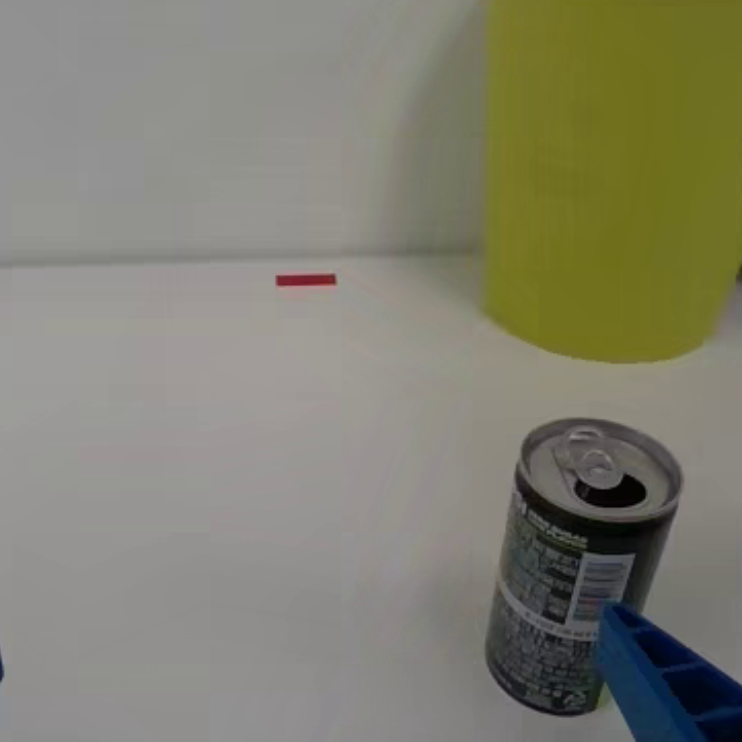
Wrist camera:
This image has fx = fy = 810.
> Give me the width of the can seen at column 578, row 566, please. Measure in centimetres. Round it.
~5 centimetres
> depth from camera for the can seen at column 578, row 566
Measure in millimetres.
~258 millimetres
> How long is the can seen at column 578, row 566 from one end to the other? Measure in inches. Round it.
~4 inches
